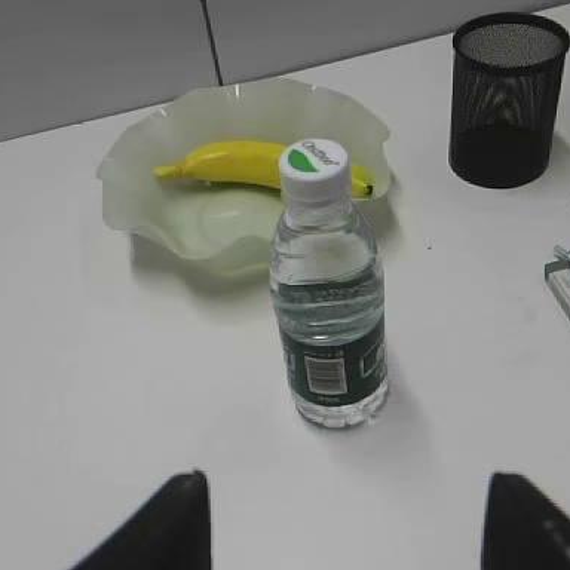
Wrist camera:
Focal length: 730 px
Query: Using a depth slice that isolates whichever of the white cap at x=313, y=164 and the eraser at x=563, y=282 is nearer, would the slice exclude the eraser at x=563, y=282?
Result: yes
Query: A laser rangefinder at the camera fires one pulse that strikes both the eraser at x=563, y=282 and the white cap at x=313, y=164. Does the reflection off the eraser at x=563, y=282 come back later?
Result: yes
Query: If the white cap at x=313, y=164 and the eraser at x=563, y=282 swapped places, which way would the eraser at x=563, y=282 have to move across the image, left or right?
Result: left
Query: If this photo were flipped left-to-right, would the white cap at x=313, y=164 appear to the right or left of the eraser at x=563, y=282?
Result: right
